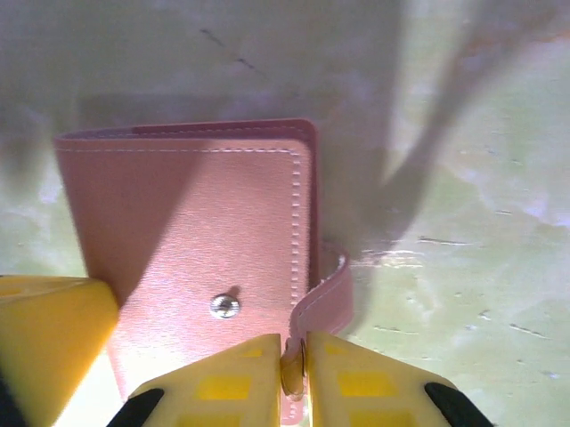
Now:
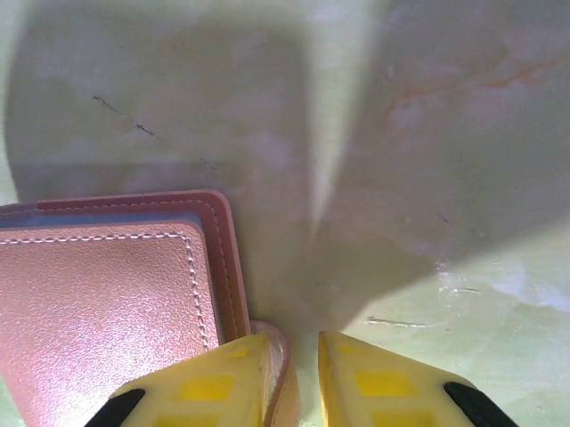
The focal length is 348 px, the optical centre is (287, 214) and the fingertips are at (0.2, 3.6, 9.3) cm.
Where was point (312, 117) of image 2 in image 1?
[396, 60]
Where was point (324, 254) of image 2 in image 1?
[391, 180]
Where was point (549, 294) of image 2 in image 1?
[564, 216]
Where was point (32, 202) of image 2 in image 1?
[128, 126]
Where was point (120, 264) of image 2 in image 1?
[234, 174]
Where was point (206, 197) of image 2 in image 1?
[299, 123]
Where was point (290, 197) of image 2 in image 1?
[369, 128]
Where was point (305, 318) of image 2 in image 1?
[368, 237]
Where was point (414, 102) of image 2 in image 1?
[480, 51]
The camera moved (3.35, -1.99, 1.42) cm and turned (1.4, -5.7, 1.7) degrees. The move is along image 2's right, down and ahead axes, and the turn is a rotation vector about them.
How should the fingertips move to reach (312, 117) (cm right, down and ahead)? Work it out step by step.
Same point in image 1: (396, 60)
Lens distortion: small
Corrected for the turn = (396, 60) rotated by (-1.4, 5.7, -1.7) degrees = (429, 61)
Disparity in x = 429 - 312 = 117 px
Pixels from centre = 429 - 287 = 142 px
Depth = (focal length * move right - pixels from centre * move ahead) / disparity = (348 * 3.35 - 142 * 1.42) / 117 = (1165.8 - 201.64) / 117 = 964.16 / 117 = 8.2 cm
Right of the camera = (x - centre x) * depth / focal length = (312 - 287) * 8.2 / 348 = 0.6 cm
Down from the camera = (y - centre y) * depth / focal length = (117 - 214) * 8.2 / 348 = -2.3 cm
From the fingertips = (right, down, depth) - fingertips = (0.6, -2.3, 8.2) - (0.2, 3.6, 9.3) = (0.4, -5.9, -1.1) cm
If I closed now, would that point be between the fingertips? no
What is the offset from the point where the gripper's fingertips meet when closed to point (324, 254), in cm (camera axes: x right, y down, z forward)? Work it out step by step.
Same point in image 1: (391, 180)
Lens distortion: small
Corrected for the turn = (391, 180) rotated by (-1.4, 5.7, -1.7) degrees = (429, 184)
Disparity in x = 429 - 324 = 105 px
Pixels from centre = 429 - 287 = 142 px
Depth = (focal length * move right - pixels from centre * move ahead) / disparity = (348 * 3.35 - 142 * 1.42) / 105 = (1165.8 - 201.64) / 105 = 964.16 / 105 = 9.2 cm
Right of the camera = (x - centre x) * depth / focal length = (324 - 287) * 9.2 / 348 = 1.0 cm
Down from the camera = (y - centre y) * depth / focal length = (254 - 214) * 9.2 / 348 = 1.1 cm
From the fingertips = (right, down, depth) - fingertips = (1.0, 1.1, 9.2) - (0.2, 3.6, 9.3) = (0.8, -2.5, -0.1) cm
If I closed now, would that point be between the fingertips? no
